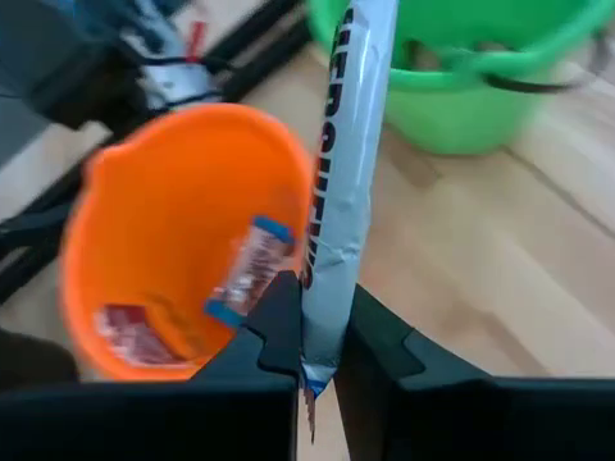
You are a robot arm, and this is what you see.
Question: Where along the depth axis is the spot at (122, 441), counting from the camera (inches)? Digits only.
Answer: 1.4

Question: Who's farther from the camera here, the blue-and-white wrapped candy at (342, 153) or the spot at (600, 233)?
Answer: spot at (600, 233)

Question: Distance between the orange basket at (186, 243) and the spot at (265, 302) please
Report lengths in inches. Digits only.
Answer: 10.1

Question: Let me know the depth of the orange basket at (186, 243). Report lengths in inches. Digits only.
Answer: 12.9

Question: Of the spot at (67, 42) and the spot at (265, 302), which one is farther from the camera?
Answer: spot at (67, 42)

Question: 30 in — is the spot at (8, 352) closer than that to the camera? True or false?
Answer: true

Question: Could you check which is nearer to the camera, the spot at (320, 88) or the spot at (336, 240)?
Answer: spot at (336, 240)

Question: How much distance lies between the blue-and-white wrapped candy at (342, 153) and the spot at (320, 88), point to point (inches)? Digits only.
Answer: 13.8

